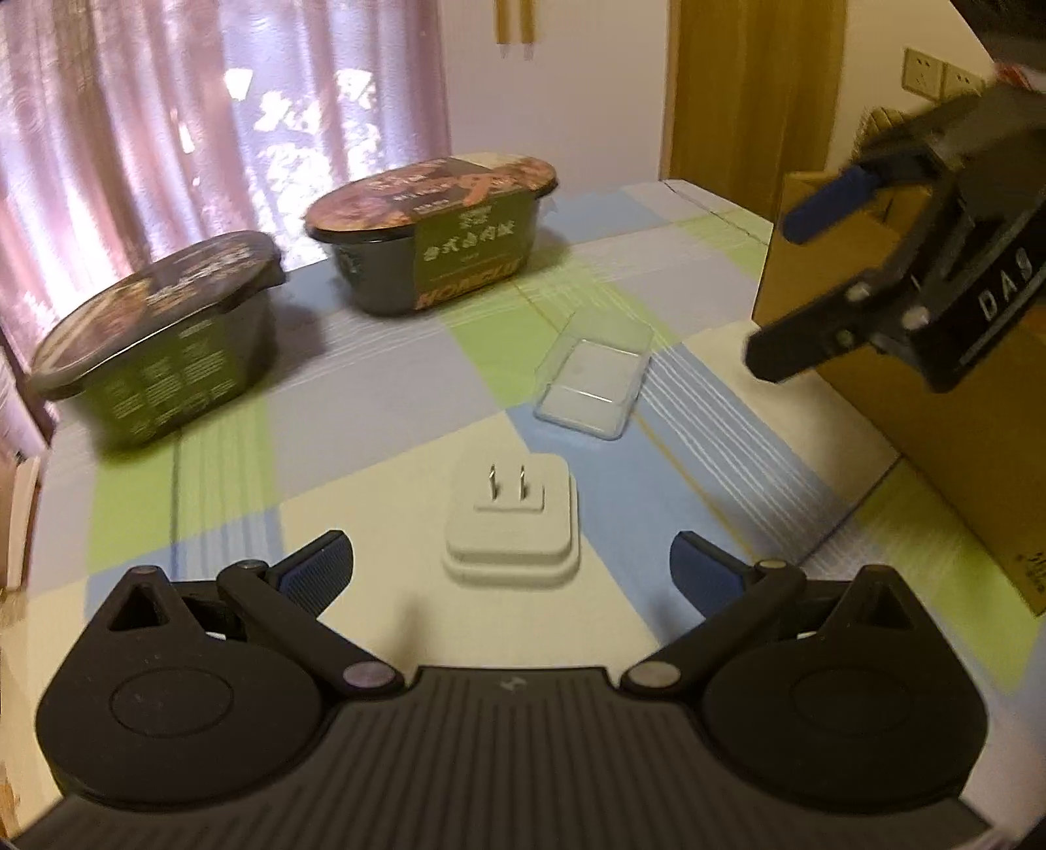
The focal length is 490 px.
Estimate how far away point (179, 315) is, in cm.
23.6
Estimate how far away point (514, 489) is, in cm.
21.6
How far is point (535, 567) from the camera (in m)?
0.206
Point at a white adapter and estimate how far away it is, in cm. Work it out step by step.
Pixel: (514, 506)
Edge pixels: (448, 516), (578, 522)
Apparent size = √((578 − 448)² + (522 − 516)²) = 130 px
Real size ≈ 5.7 cm
Distance = focal length × real size / apparent size = 490 × 5.7 / 130 = 21.5 cm
